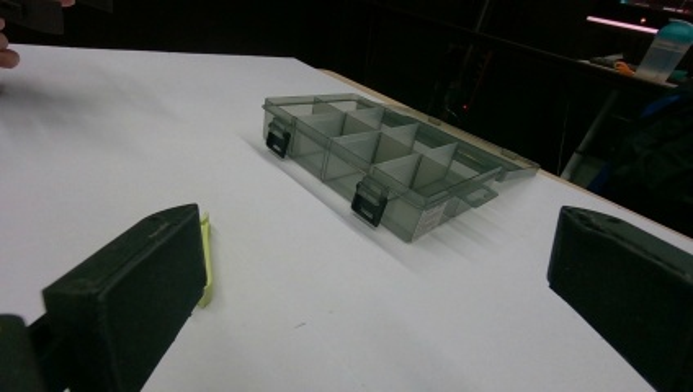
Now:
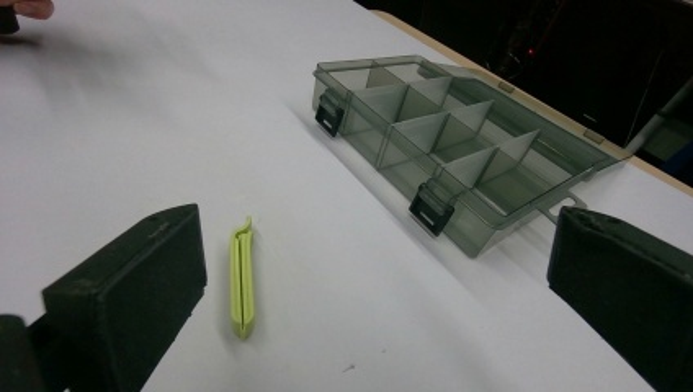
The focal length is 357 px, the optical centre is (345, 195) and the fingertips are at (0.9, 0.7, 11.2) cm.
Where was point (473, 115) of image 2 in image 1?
[402, 135]
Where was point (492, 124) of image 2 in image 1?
[422, 145]
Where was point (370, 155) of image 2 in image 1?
[315, 171]
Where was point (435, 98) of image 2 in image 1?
[371, 124]
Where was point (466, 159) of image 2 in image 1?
[395, 161]
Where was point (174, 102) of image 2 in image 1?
[134, 134]
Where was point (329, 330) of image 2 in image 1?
[281, 298]
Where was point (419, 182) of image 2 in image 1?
[356, 182]
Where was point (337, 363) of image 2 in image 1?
[289, 321]
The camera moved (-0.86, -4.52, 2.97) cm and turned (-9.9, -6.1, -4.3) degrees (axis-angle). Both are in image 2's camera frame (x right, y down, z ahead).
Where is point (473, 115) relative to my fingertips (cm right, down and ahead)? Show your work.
Same point in image 1: (402, 135)
Lens distortion: small
Corrected for the turn = (402, 135) rotated by (9.9, 6.1, 4.3) degrees = (453, 73)
Shift in y = 73 - 115 = -42 px
Pixels from centre = 73 - 195 = -122 px
Depth = (focal length × move down - pixels from centre × move ahead) / shift = (357 × (-4.52) - (-122) × 2.97) / (-42) = (-1613.64 - (-362.34)) / (-42) = -1251.3 / (-42) = 29.8 cm
Right of the camera = (x - centre x) × depth / focal length = (473 - 345) × 29.8 / 357 = 10.7 cm
Down from the camera = (y - centre y) × depth / focal length = (115 - 195) × 29.8 / 357 = -6.7 cm
Offset = (right, down, depth) - fingertips = (10.7, -6.7, 29.8) - (0.9, 0.7, 11.2) = (9.8, -7.4, 18.6) cm
Between the fingers? no
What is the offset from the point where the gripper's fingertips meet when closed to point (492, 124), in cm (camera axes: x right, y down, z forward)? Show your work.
Same point in image 1: (422, 145)
Lens distortion: small
Corrected for the turn = (422, 145) rotated by (9.9, 6.1, 4.3) degrees = (473, 85)
Shift in y = 85 - 124 = -39 px
Pixels from centre = 85 - 195 = -110 px
Depth = (focal length × move down - pixels from centre × move ahead) / shift = (357 × (-4.52) - (-110) × 2.97) / (-39) = (-1613.64 - (-326.7)) / (-39) = -1286.94 / (-39) = 33.0 cm
Right of the camera = (x - centre x) × depth / focal length = (492 - 345) × 33.0 / 357 = 13.6 cm
Down from the camera = (y - centre y) × depth / focal length = (124 - 195) × 33.0 / 357 = -6.6 cm
Offset = (right, down, depth) - fingertips = (13.6, -6.6, 33.0) - (0.9, 0.7, 11.2) = (12.7, -7.3, 21.8) cm
Between the fingers? no
